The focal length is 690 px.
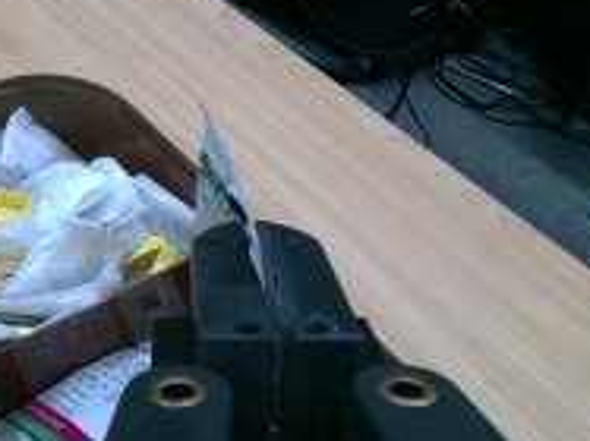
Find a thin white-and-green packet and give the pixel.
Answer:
(219, 187)

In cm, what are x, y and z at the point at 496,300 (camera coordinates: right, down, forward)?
(10.7, 4.4, 38.9)

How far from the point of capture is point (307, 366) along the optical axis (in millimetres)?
78

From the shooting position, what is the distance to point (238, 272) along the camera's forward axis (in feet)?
0.308

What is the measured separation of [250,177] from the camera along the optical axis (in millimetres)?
405

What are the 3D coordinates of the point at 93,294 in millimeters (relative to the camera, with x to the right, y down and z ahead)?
(-75, 28, 247)

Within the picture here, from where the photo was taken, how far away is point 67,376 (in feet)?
0.841

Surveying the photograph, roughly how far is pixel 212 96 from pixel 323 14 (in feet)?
4.221

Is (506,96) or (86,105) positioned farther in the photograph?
(506,96)

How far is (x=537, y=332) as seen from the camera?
14.95 inches

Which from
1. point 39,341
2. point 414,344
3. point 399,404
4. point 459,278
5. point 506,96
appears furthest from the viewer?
point 506,96

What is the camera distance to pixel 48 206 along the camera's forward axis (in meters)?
0.264

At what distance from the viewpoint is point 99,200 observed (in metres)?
0.289

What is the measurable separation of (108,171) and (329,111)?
0.688 ft

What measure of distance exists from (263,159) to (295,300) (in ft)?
1.110

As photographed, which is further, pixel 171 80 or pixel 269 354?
pixel 171 80

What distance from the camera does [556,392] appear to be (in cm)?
35.4

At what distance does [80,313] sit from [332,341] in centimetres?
18.3
